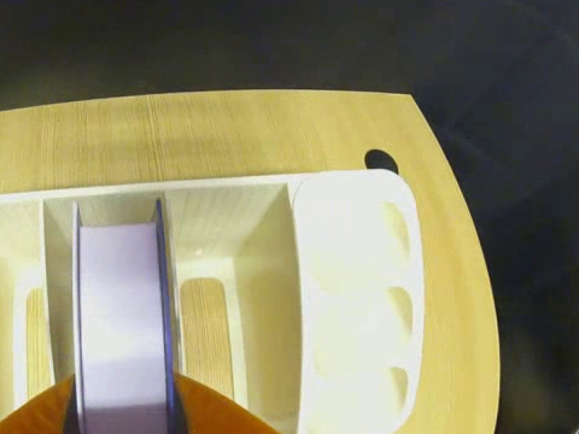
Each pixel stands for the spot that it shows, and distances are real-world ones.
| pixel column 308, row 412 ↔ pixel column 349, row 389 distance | 0.03m. |
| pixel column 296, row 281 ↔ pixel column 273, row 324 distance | 0.06m. |
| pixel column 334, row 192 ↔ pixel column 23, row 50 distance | 0.32m. |
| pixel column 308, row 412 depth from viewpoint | 0.24m. |
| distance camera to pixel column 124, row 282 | 0.13m. |
